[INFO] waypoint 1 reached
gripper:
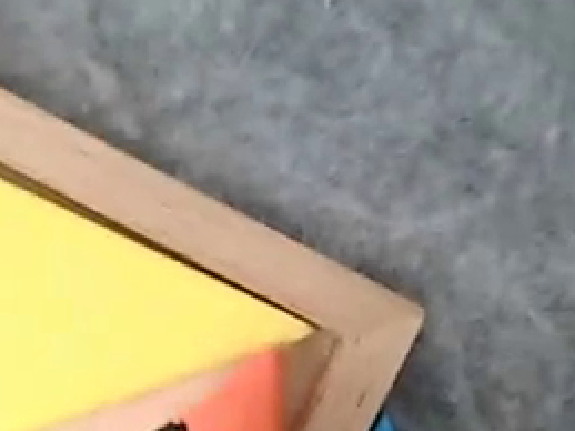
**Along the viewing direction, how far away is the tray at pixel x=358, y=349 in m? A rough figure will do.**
0.15 metres

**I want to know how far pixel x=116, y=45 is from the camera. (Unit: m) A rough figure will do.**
0.16 metres

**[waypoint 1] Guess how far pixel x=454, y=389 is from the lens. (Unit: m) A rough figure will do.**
0.16 metres

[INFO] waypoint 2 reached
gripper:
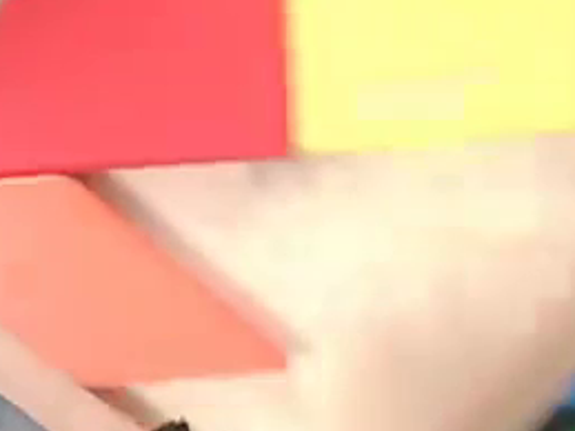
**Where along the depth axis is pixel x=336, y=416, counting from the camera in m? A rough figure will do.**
0.18 metres

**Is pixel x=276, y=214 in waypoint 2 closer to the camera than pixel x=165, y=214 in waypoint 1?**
no

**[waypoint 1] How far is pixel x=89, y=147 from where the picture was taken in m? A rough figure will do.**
0.15 metres

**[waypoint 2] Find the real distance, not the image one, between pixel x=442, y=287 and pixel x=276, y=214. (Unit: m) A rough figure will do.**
0.03 metres

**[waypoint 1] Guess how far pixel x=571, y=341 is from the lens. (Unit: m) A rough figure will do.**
0.16 metres

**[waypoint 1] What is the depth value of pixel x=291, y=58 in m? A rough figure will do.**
0.16 metres

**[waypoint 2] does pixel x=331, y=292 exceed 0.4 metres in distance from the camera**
no

